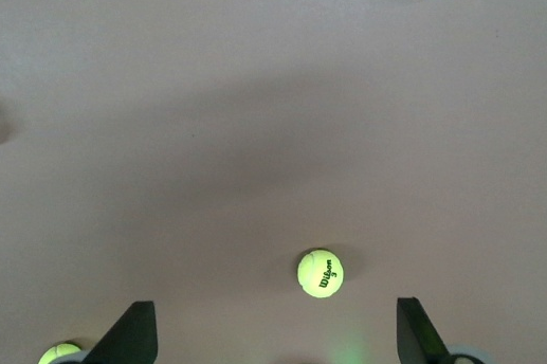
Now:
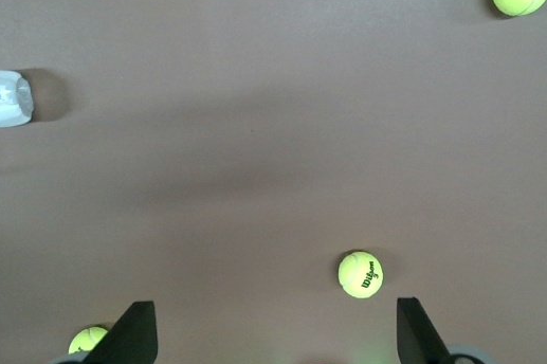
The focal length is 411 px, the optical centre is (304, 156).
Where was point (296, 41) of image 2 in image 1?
[226, 39]
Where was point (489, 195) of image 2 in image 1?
[447, 181]
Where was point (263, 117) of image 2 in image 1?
[203, 121]
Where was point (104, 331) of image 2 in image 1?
[72, 347]
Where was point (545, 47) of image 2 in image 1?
[490, 21]
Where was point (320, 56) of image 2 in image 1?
[252, 52]
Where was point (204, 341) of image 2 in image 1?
[174, 349]
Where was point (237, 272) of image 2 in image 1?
[197, 279]
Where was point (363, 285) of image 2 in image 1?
[321, 284]
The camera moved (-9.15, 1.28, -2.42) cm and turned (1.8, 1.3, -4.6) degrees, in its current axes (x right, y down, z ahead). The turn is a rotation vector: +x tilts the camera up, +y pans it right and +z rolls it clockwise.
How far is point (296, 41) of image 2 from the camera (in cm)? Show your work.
Same point in image 1: (226, 39)
Lens distortion: small
Corrected for the turn = (226, 39) rotated by (-1.8, -1.3, 4.6) degrees = (226, 46)
Disparity in x = 226 - 296 = -70 px
Pixels from centre = 226 - 304 = -78 px
Depth = (focal length × move right - pixels from centre × move ahead) / disparity = (411 × (-9.15) - (-78) × (-2.42)) / (-70) = (-3760.65 - 188.76) / (-70) = -3949.41 / (-70) = 56.4 cm
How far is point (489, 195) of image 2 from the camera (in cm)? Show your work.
Same point in image 1: (447, 181)
Lens distortion: small
Corrected for the turn = (447, 181) rotated by (-1.8, -1.3, 4.6) degrees = (434, 205)
Disparity in x = 434 - 489 = -55 px
Pixels from centre = 434 - 304 = 130 px
Depth = (focal length × move right - pixels from centre × move ahead) / disparity = (411 × (-9.15) - 130 × (-2.42)) / (-55) = (-3760.65 - (-314.6)) / (-55) = -3446.05 / (-55) = 62.7 cm
